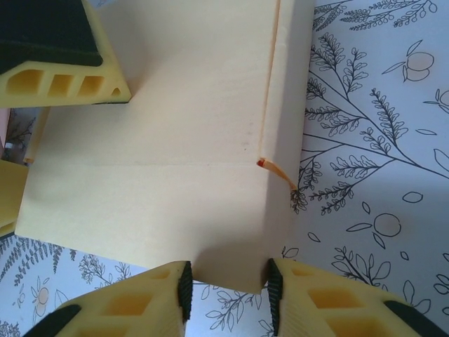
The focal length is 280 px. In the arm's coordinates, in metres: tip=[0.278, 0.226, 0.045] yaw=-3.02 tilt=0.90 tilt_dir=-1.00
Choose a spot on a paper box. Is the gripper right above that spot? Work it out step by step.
Paper box: at (150, 182)
Spot straight below the gripper: (230, 272)
Error right in the picture: about -0.032 m
Error up in the picture: about 0.034 m
Picture right, in the arm's axes = (cos(yaw), sin(yaw)) = (cos(-3.02), sin(-3.02)) = (-0.993, -0.121)
Picture up, in the arm's axes = (-sin(yaw), cos(yaw)) = (0.121, -0.993)
Move = error right * picture right + error up * picture up = -0.032 * (-0.993, -0.121) + 0.034 * (0.121, -0.993) = (0.036, -0.030) m
New position = tip + move = (0.278, 0.226) + (0.036, -0.030) = (0.314, 0.196) m
Distance to move = sqrt(0.036^2 + (-0.030)^2) = 0.047 m
Lined up (within 0.02 m)? 0.047 >= 0.02, so no
